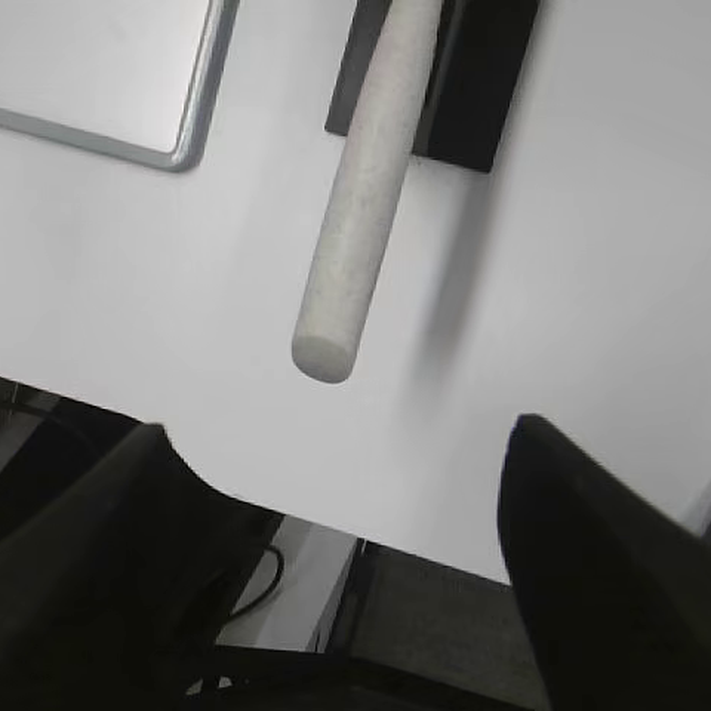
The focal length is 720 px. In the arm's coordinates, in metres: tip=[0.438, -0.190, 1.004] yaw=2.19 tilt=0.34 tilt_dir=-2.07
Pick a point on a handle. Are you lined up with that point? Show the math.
Handle: pixel (372, 166)
Spot straight below the gripper: (403, 324)
Offset right in the image ≈ -0.002 m
Offset up in the image ≈ 0.059 m
Image right, in the arm's axes = (cos(yaw), sin(yaw)) = (cos(2.19), sin(2.19)) = (-0.580, 0.814)
Image up, in the arm's axes = (-sin(yaw), cos(yaw)) = (-0.814, -0.580)
Move = offset right × image right + offset up × image up = -0.002 × (-0.580, 0.814) + 0.059 × (-0.814, -0.580) = (-0.047, -0.036) m
Target = tip + move = (0.438, -0.190) + (-0.047, -0.036) = (0.391, -0.226) m
Length of the move = √((-0.047)² + (-0.036)²) = 0.059 m
Lined up (within 0.02 m)? 0.059 ≥ 0.02, so no
